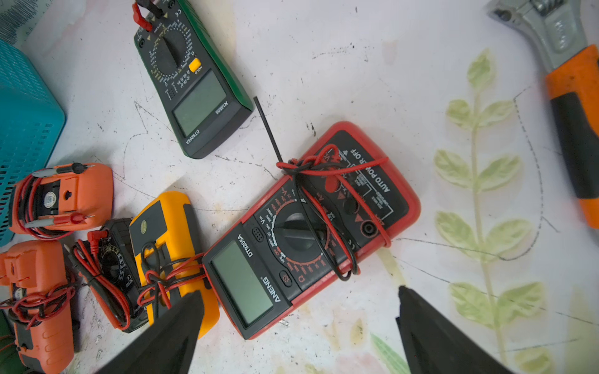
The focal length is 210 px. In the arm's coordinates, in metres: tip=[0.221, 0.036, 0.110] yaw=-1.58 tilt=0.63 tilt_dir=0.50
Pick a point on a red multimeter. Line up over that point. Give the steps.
Red multimeter: at (308, 226)
Spot straight below the gripper: (326, 264)
Offset right in the picture ≈ -0.012 m
Offset up in the picture ≈ 0.025 m
Picture right, in the arm's axes = (cos(yaw), sin(yaw)) = (cos(-1.58), sin(-1.58)) = (-0.009, -1.000)
Picture up, in the arm's axes = (-sin(yaw), cos(yaw)) = (1.000, -0.009)
Move = offset right × picture right + offset up × picture up = -0.012 × (-0.009, -1.000) + 0.025 × (1.000, -0.009) = (0.025, 0.012) m
New position = tip + move = (0.221, 0.036) + (0.025, 0.012) = (0.246, 0.048) m
Distance to move = √(0.025² + 0.012²) = 0.028 m
Already lined up (within 0.02 m)? 0.028 ≥ 0.02, so no
